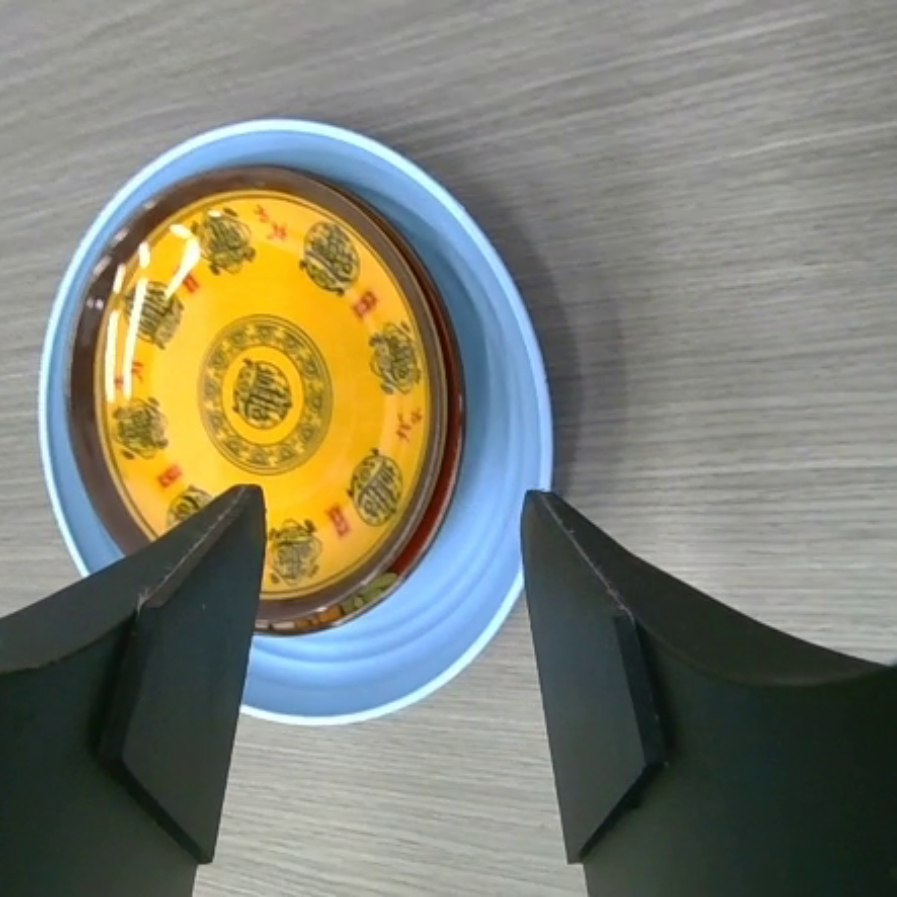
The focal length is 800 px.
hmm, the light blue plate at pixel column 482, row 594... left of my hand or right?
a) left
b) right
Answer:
b
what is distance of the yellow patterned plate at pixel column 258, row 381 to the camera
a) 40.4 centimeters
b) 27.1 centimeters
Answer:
b
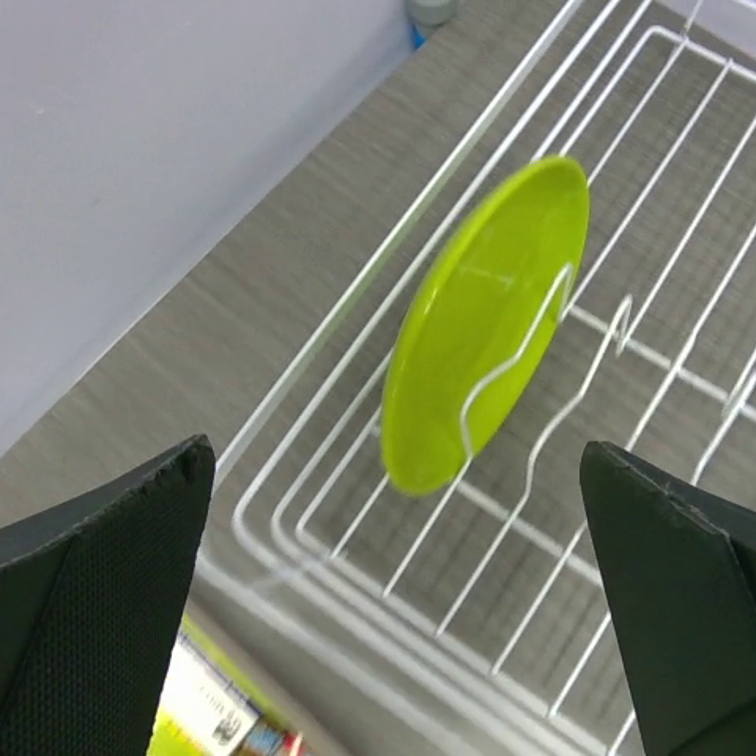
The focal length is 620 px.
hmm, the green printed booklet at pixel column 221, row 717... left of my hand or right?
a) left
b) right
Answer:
a
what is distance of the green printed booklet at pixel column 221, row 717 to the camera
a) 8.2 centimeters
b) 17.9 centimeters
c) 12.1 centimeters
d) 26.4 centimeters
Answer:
d
